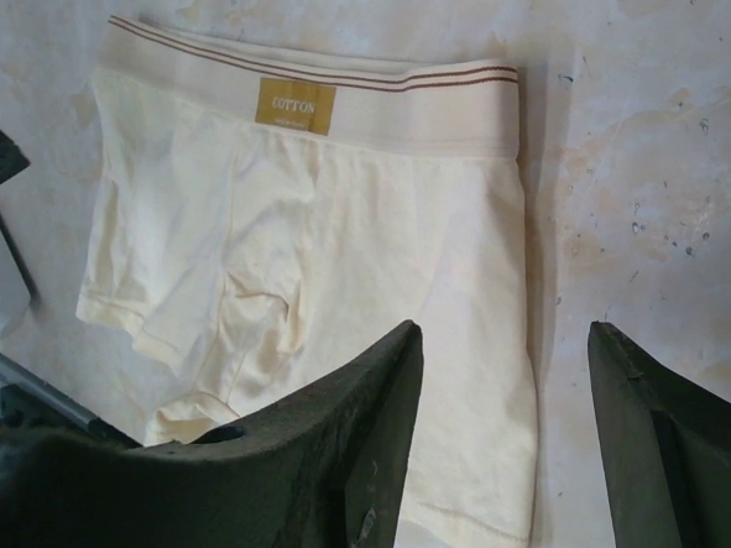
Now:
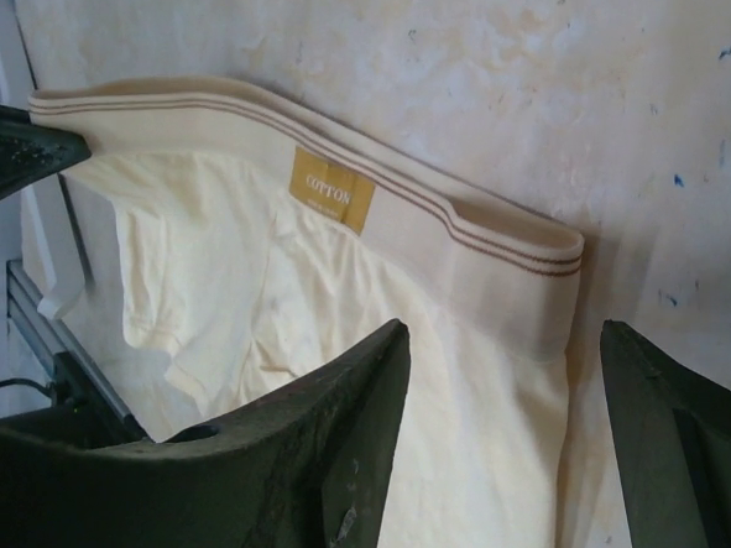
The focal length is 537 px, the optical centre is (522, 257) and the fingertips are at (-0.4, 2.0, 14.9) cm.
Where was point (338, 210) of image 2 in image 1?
[305, 121]
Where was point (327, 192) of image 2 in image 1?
[293, 107]
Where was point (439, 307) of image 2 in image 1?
[412, 157]
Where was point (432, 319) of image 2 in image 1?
[406, 175]
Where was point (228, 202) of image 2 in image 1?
[193, 153]
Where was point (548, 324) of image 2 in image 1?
[503, 120]
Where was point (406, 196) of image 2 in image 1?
[366, 85]
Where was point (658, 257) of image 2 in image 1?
[554, 50]
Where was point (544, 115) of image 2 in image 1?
out of view
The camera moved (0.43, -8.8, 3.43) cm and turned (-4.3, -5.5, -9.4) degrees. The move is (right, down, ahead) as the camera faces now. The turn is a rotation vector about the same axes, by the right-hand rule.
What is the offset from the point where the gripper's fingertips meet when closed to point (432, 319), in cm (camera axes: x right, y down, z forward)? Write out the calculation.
Match in image 1: (406, 175)
Lens distortion: small
Corrected for the turn = (406, 175) rotated by (4.3, 5.5, 9.4) degrees = (476, 121)
Shift in y = 121 − 319 = -198 px
Pixels from centre = 121 − 257 = -136 px
Depth = (focal length × move down − pixels from centre × move ahead) / shift = (537 × (-8.8) − (-136) × 3.43) / (-198) = (-4725.6 − (-466.48)) / (-198) = -4259.12 / (-198) = 21.5 cm
Right of the camera = (x − centre x) × depth / focal length = (432 − 522) × 21.5 / 537 = -3.6 cm
Down from the camera = (y − centre y) × depth / focal length = (319 − 257) × 21.5 / 537 = 2.5 cm
From the fingertips = (right, down, depth) − fingertips = (-3.6, 2.5, 21.5) − (-0.4, 2.0, 14.9) = (-3.2, 0.5, 6.6) cm
Is that point where the fingertips would close? no
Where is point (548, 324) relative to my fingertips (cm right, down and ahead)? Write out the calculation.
Match in image 1: (503, 120)
Lens distortion: small
Corrected for the turn = (503, 120) rotated by (4.3, 5.5, 9.4) degrees = (581, 79)
Shift in y = 79 − 324 = -245 px
Pixels from centre = 79 − 257 = -178 px
Depth = (focal length × move down − pixels from centre × move ahead) / shift = (537 × (-8.8) − (-178) × 3.43) / (-245) = (-4725.6 − (-610.54)) / (-245) = -4115.06 / (-245) = 16.8 cm
Right of the camera = (x − centre x) × depth / focal length = (548 − 522) × 16.8 / 537 = 0.8 cm
Down from the camera = (y − centre y) × depth / focal length = (324 − 257) × 16.8 / 537 = 2.1 cm
From the fingertips = (right, down, depth) − fingertips = (0.8, 2.1, 16.8) − (-0.4, 2.0, 14.9) = (1.2, 0.1, 1.9) cm
Is that point where the fingertips would close? maybe
